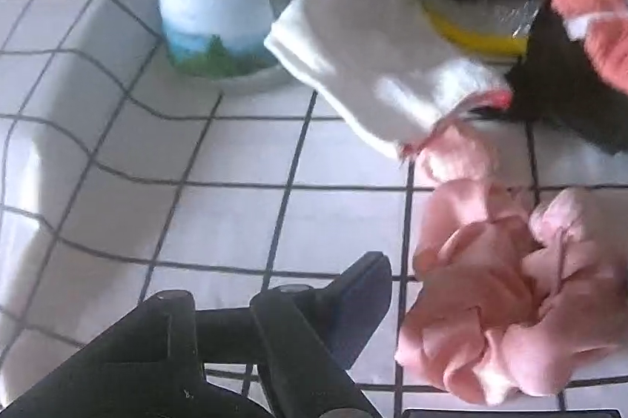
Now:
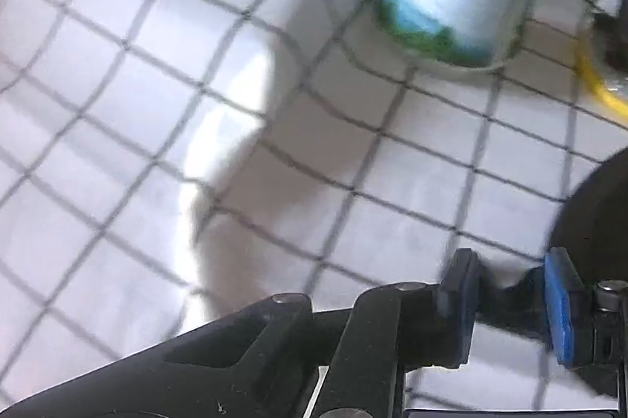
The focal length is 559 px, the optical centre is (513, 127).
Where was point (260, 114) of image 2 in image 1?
[37, 215]
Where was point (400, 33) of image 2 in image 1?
[181, 65]
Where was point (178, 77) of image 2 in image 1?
out of view
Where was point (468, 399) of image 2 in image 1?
out of view
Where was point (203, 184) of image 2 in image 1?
out of view
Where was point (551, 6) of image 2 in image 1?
out of view
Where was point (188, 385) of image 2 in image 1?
on the gripper
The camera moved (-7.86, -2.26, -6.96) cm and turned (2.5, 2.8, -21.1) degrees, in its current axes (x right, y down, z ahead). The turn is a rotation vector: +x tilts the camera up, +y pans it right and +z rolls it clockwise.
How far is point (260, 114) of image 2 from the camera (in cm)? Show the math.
In image 1: (37, 215)
Lens distortion: too large to triangulate
Estimated depth ≈ 20.9 cm
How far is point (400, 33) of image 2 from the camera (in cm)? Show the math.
In image 1: (181, 65)
Lens distortion: too large to triangulate
Estimated depth ≈ 27.8 cm
